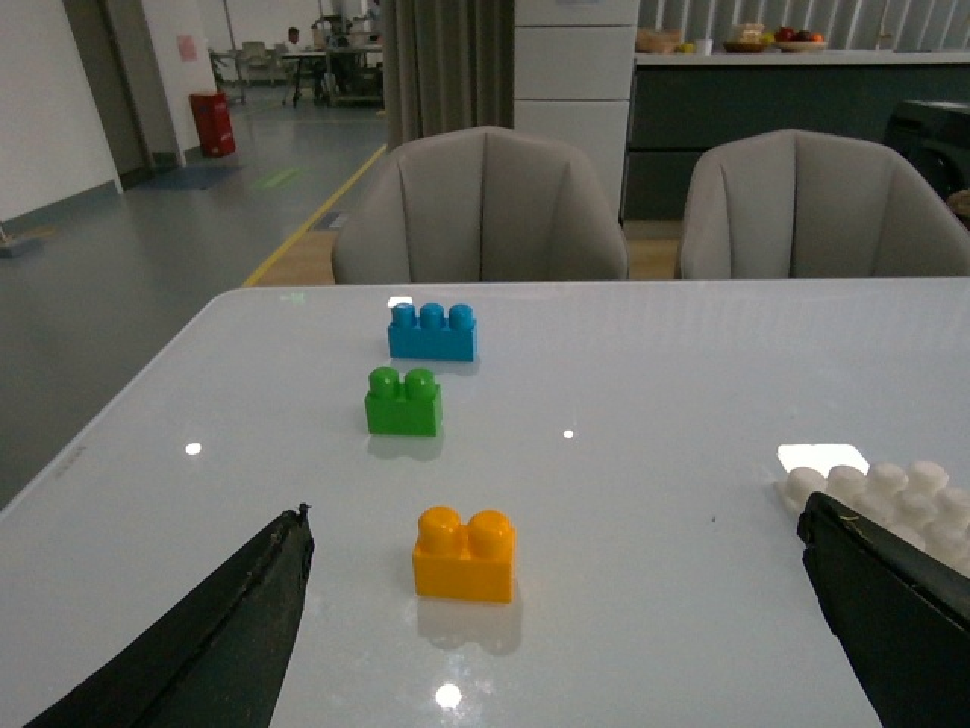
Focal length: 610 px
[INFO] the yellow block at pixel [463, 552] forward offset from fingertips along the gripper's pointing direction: 19 centimeters
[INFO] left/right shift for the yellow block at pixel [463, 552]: 2 centimeters to the left
